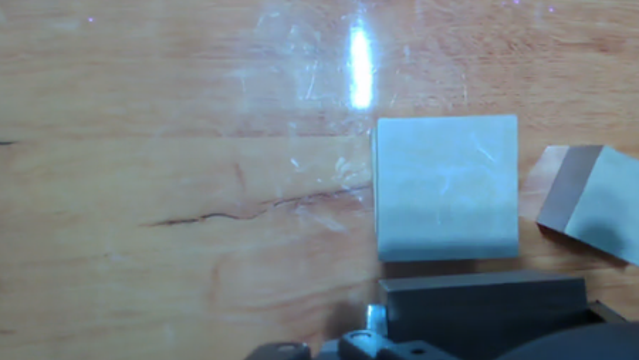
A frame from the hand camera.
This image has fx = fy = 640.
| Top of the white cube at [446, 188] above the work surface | 17.9 cm |
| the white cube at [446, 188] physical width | 5.8 cm |
